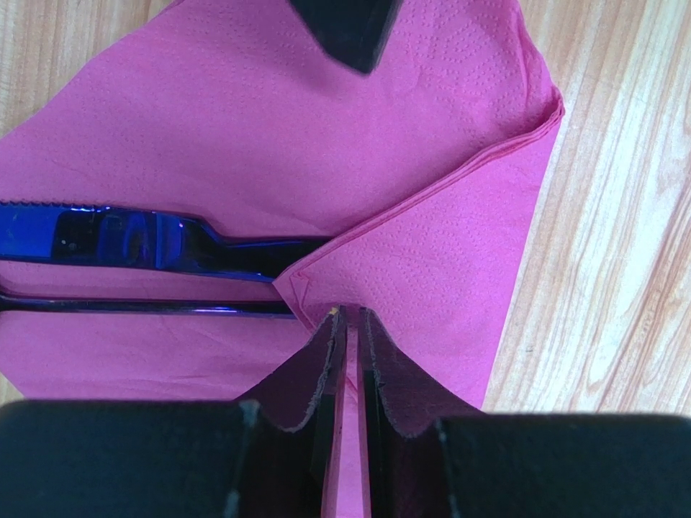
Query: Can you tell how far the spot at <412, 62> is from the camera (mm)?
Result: 141
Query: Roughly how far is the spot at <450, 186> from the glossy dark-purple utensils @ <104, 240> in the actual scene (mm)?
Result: 110
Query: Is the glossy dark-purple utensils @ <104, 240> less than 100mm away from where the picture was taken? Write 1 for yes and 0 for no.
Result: 0
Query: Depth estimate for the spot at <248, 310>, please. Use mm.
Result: 153
